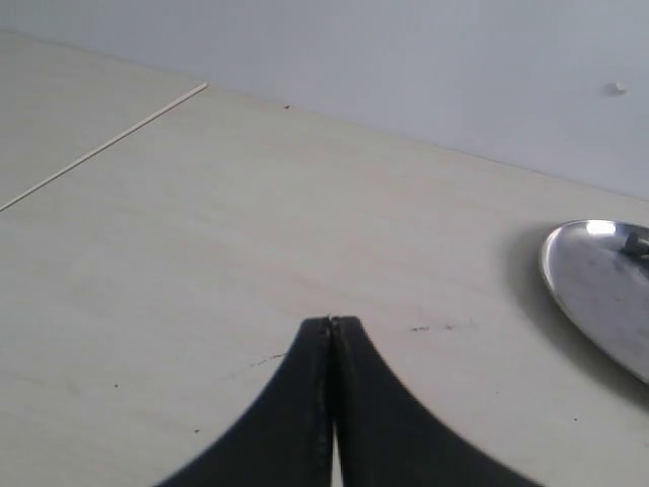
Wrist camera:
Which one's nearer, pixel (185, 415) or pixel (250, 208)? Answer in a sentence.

It's pixel (185, 415).

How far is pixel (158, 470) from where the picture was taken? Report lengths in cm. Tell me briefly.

26.4 cm or so.

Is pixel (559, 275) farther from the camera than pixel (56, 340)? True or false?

true

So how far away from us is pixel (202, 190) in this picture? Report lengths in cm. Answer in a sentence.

I'd estimate 49.4 cm.

